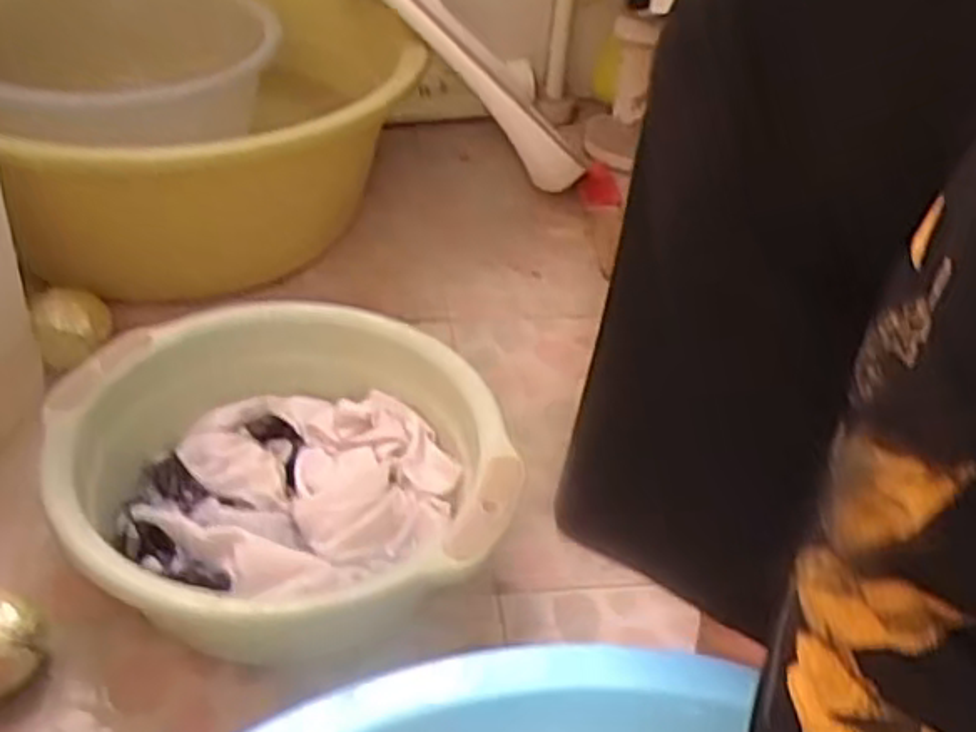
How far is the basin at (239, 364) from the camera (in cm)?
64.6
